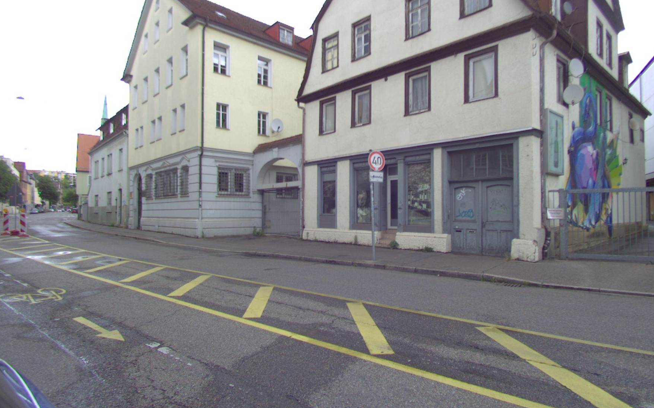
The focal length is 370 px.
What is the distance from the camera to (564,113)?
482 inches

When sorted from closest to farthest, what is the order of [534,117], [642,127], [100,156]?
[534,117], [642,127], [100,156]

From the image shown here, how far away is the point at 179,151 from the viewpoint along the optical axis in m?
20.3

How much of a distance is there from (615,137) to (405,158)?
1029cm

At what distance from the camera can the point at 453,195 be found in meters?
12.5

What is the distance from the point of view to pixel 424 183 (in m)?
13.3

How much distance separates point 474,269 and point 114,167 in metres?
30.4

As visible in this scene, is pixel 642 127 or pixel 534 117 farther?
pixel 642 127

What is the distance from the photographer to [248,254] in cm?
1343

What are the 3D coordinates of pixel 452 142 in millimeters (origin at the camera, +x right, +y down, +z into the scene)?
(4093, -1952, 12256)

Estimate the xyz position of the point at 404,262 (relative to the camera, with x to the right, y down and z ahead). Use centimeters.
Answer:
(219, 162, 1060)

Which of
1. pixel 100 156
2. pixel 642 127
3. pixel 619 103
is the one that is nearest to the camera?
pixel 619 103

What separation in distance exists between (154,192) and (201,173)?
627 centimetres

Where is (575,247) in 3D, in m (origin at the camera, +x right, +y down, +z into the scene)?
(8.19, 1.40, 12.40)

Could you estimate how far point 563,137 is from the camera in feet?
38.3

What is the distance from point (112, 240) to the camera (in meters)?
19.6

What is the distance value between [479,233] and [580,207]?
14.0 feet

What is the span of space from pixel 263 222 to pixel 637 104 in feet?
66.6

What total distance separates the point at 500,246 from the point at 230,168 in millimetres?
14127

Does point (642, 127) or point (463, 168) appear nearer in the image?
point (463, 168)

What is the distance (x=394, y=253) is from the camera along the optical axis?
41.3 feet

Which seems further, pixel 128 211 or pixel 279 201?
pixel 128 211

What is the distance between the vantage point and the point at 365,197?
600 inches
